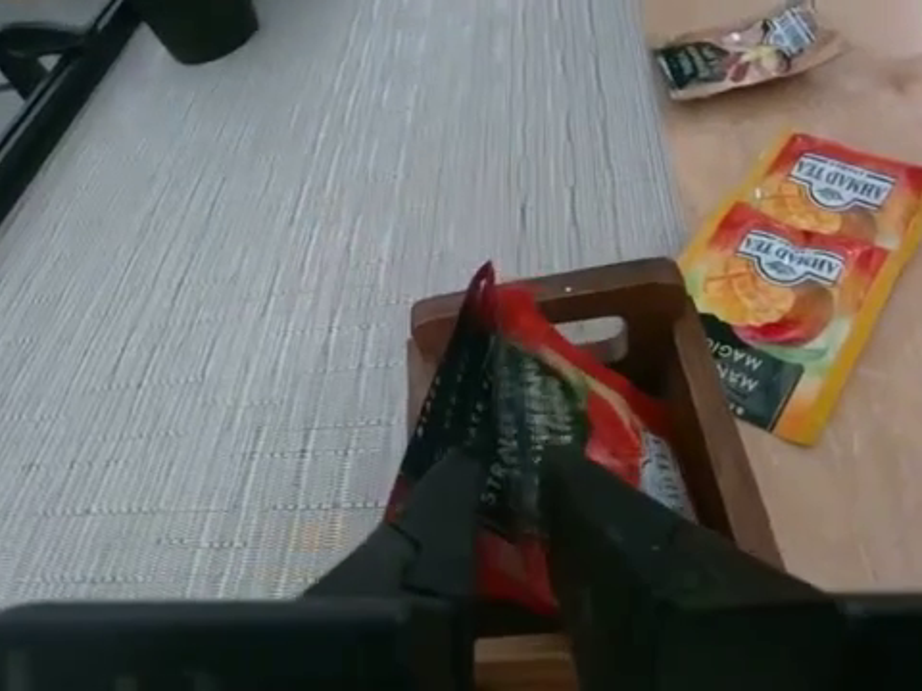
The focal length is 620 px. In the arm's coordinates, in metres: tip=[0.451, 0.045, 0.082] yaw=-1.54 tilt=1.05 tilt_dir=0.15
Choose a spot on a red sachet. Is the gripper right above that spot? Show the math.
Red sachet: at (567, 415)
Going straight down, the gripper lands at: (513, 491)
Offset right in the picture: about 0.012 m
Offset up in the picture: about 0.021 m
Picture right, in the arm's axes = (cos(yaw), sin(yaw)) = (cos(-1.54), sin(-1.54)) = (0.031, -1.000)
Picture up, in the arm's axes = (-sin(yaw), cos(yaw)) = (1.000, 0.031)
Move = offset right * picture right + offset up * picture up = 0.012 * (0.031, -1.000) + 0.021 * (1.000, 0.031) = (0.021, -0.011) m
Target = tip + move = (0.451, 0.045) + (0.021, -0.011) = (0.472, 0.034) m
Distance to move = sqrt(0.021^2 + (-0.011)^2) = 0.024 m
Lined up (within 0.02 m)? 0.024 >= 0.02, so no
